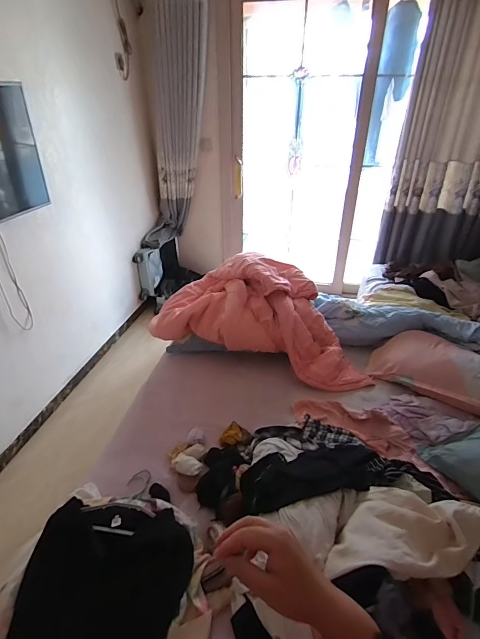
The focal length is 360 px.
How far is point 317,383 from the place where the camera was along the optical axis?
1.532 metres

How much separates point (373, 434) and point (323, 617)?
1.045m

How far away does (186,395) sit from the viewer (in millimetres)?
1601

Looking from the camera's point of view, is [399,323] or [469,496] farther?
[399,323]

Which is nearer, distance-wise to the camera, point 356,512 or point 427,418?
point 356,512

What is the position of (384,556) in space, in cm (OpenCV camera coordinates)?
(33.1, 54.4, 82.3)

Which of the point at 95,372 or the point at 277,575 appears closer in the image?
the point at 277,575

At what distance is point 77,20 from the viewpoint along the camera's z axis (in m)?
1.904

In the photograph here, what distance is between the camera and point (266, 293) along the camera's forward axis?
1625 millimetres

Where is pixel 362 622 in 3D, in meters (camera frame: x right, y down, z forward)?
(0.126, 0.313, 0.370)

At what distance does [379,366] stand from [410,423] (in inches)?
12.51

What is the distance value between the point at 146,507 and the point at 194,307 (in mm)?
856

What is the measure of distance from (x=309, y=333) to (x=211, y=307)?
0.460 meters

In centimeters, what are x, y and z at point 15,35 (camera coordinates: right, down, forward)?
(-97.0, -122.9, 155.0)

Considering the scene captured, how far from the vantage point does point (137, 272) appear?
2820 mm

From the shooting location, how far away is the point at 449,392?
1.453m

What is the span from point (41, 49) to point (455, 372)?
2362 mm

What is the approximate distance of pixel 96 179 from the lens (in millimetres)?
2184

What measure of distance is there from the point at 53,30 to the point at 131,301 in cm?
163.8

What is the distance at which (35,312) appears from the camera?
1.831 metres

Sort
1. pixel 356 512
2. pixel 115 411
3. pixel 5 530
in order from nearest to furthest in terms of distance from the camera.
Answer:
1. pixel 356 512
2. pixel 5 530
3. pixel 115 411

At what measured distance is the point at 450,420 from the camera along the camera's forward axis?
4.484 feet

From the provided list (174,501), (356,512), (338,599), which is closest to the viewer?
(338,599)
